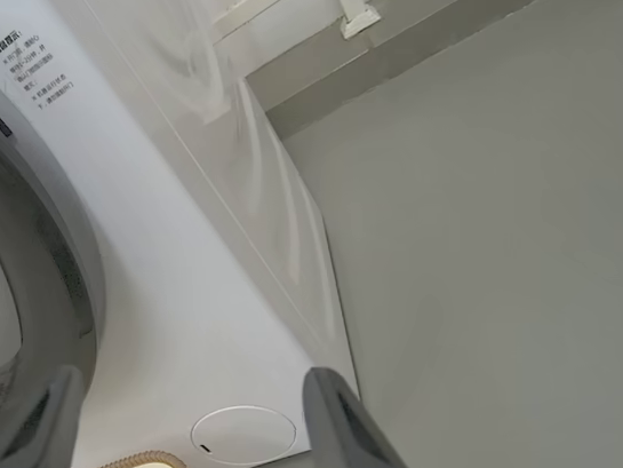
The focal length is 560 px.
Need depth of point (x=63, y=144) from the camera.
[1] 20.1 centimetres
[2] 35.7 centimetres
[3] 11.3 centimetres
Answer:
2
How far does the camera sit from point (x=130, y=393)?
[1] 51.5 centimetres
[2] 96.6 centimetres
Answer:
1
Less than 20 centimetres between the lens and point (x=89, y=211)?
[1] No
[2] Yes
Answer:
1
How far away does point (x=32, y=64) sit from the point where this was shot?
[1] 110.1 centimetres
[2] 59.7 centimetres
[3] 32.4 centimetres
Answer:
3
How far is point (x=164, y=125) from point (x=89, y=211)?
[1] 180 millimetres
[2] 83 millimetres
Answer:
2
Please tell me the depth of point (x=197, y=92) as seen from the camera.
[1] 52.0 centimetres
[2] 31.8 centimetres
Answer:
1
